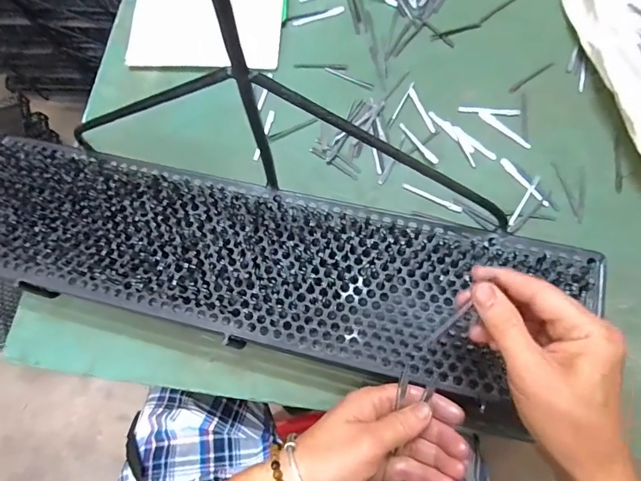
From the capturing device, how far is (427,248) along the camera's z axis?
1.215 ft

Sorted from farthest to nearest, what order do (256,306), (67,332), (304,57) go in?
(304,57)
(67,332)
(256,306)

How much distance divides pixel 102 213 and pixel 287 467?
28.5cm

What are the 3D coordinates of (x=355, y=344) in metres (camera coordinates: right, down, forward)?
(0.029, 0.088, 0.353)

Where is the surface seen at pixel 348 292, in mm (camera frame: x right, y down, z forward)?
(24, 46, 365)

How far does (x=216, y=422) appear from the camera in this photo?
1.532ft

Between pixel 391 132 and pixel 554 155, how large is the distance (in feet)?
0.60

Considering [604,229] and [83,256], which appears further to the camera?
[604,229]

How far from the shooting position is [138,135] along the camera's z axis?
1.529 ft

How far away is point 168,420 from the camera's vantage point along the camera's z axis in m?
0.45

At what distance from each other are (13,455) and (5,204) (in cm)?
91.1

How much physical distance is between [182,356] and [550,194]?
0.43 meters

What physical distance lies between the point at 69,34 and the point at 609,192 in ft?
3.85

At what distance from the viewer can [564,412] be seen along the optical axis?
9.30 inches

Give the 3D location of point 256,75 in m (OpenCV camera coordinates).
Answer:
(-0.041, -0.104, 0.262)

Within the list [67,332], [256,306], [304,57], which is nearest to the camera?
[256,306]

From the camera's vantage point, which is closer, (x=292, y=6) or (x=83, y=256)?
(x=83, y=256)

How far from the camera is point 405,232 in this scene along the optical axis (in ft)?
1.24

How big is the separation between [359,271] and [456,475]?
0.17m

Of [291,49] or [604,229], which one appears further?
[291,49]

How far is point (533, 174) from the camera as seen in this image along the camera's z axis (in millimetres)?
464

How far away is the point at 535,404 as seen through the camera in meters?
0.24

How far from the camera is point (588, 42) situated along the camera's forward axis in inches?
19.21
